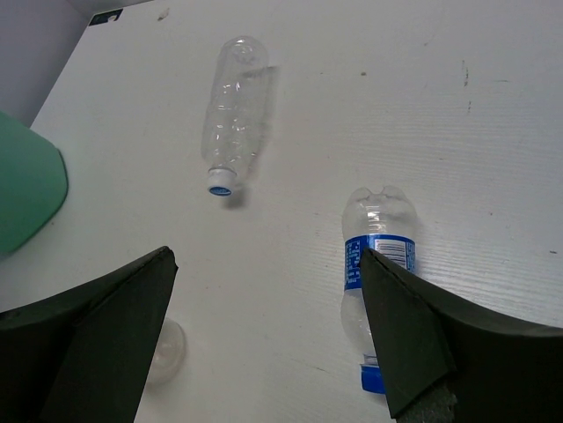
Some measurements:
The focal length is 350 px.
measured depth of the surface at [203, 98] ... 51.6 centimetres
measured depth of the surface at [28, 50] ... 73.7 centimetres
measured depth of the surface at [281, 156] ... 41.2 centimetres
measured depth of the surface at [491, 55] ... 34.5 centimetres
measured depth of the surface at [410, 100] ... 36.6 centimetres
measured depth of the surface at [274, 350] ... 32.7 centimetres
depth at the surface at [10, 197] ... 51.1 centimetres
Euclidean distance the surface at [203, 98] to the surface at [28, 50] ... 51.7 centimetres
